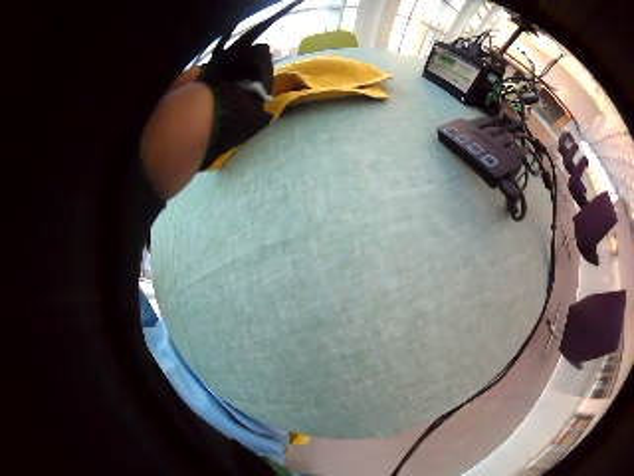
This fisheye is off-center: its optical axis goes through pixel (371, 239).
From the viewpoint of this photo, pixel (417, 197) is 13 cm away.
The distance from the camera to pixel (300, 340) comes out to 9 cm.
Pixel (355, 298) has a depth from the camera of 11 cm.
